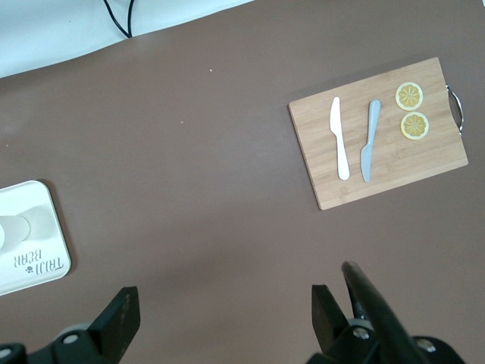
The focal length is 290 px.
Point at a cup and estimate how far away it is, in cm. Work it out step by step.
Location: (14, 227)
Endpoints: (15, 215), (15, 244)
Size in the image = 244 - 215 = 29 px
Actual size ≈ 6.1 cm
Depth = focal length * actual size / size in the image = 290 * 6.1 / 29 = 61.0 cm
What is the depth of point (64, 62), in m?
0.624
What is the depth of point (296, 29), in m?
0.621
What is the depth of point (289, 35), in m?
0.621
